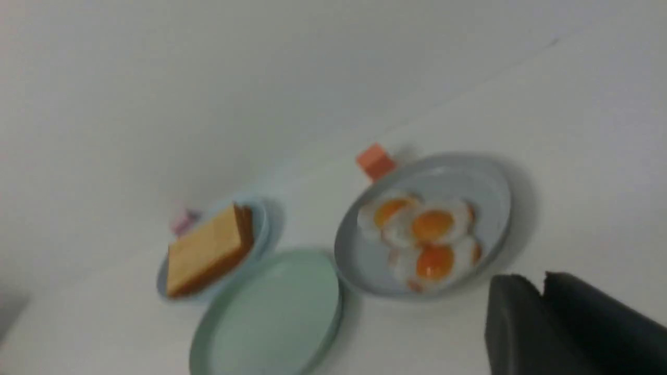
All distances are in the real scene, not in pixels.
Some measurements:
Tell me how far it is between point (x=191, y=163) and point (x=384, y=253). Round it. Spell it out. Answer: thirty-four centimetres
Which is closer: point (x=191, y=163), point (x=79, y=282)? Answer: point (x=191, y=163)
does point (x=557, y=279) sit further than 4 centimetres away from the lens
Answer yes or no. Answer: yes
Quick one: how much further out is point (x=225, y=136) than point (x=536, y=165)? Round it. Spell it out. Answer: nineteen centimetres
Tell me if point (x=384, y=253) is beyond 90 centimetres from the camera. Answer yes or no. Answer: no
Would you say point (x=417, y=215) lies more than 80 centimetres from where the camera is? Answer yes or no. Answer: no
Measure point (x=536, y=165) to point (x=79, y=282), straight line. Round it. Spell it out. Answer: seventy-seven centimetres
